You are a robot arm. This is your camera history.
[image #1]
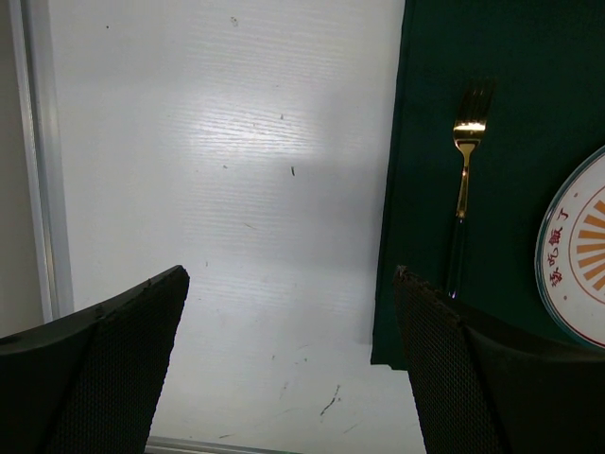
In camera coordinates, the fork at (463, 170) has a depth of 30.3 centimetres.
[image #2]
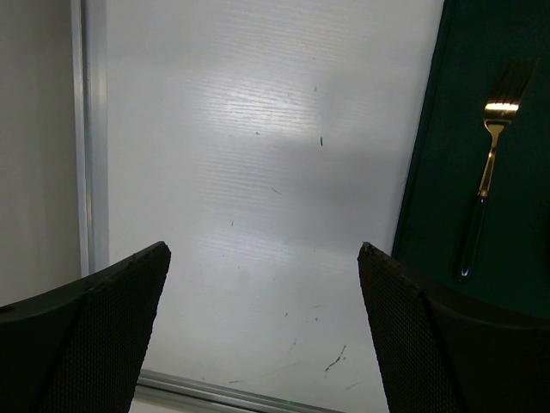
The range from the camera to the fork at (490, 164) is 28.3 centimetres.
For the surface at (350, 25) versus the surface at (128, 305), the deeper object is the surface at (350, 25).
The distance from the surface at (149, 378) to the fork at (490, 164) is 43.9 centimetres.
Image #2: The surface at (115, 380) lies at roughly 10.2 centimetres from the camera.
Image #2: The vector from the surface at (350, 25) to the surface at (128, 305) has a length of 27.2 centimetres.
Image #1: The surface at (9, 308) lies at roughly 37.8 centimetres from the camera.
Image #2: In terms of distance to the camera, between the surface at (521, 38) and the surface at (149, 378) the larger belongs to the surface at (149, 378).
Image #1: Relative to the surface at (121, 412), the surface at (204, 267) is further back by 24.9 centimetres.
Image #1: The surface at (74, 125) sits 32.4 centimetres from the camera.
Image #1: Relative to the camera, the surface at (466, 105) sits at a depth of 29.0 centimetres.
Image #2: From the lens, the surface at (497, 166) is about 28.4 centimetres away.
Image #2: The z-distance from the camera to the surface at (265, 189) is 32.5 centimetres.
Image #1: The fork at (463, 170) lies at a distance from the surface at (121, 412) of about 29.0 centimetres.
